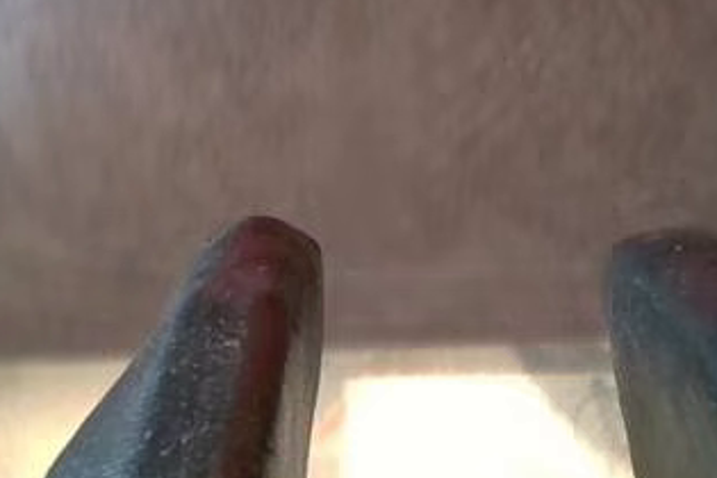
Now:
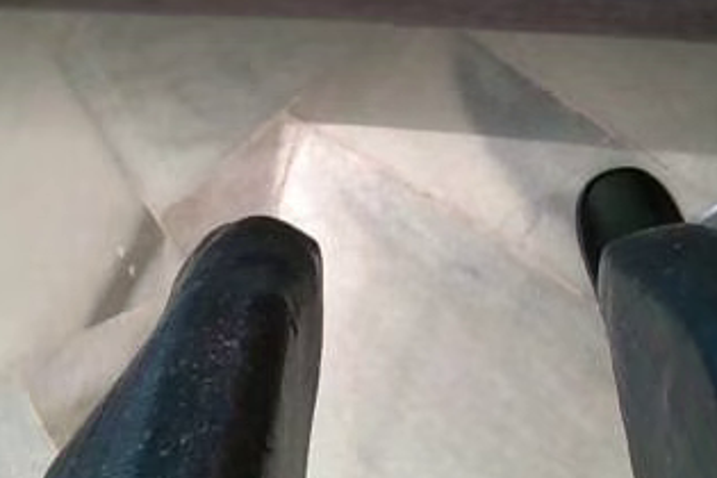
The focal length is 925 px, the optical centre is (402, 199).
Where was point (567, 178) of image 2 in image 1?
hidden
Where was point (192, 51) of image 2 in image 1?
hidden
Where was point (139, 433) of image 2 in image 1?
on the gripper
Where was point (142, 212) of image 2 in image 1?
out of view
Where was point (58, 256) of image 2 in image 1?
out of view
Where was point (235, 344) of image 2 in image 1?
on the gripper
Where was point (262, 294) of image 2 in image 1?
on the gripper
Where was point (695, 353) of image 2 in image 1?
on the gripper
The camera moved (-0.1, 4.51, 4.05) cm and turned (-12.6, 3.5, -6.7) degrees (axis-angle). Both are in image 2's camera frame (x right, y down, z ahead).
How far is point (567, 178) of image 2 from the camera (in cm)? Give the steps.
Same point in image 1: hidden, so can't triangulate
Depth ≈ 63.8 cm
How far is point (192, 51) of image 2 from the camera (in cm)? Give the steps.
Same point in image 1: hidden, so can't triangulate
Depth ≈ 68.2 cm
